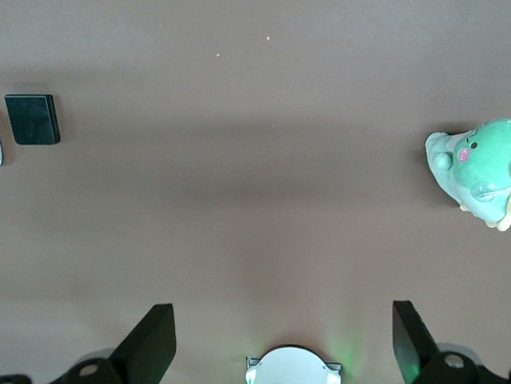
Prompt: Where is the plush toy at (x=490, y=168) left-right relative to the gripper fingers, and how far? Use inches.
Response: right by 8.6 inches

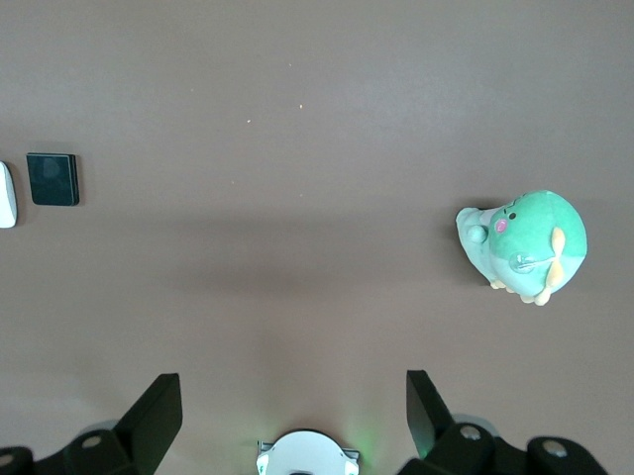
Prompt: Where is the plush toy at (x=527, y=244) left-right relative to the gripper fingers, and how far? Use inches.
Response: right by 9.6 inches

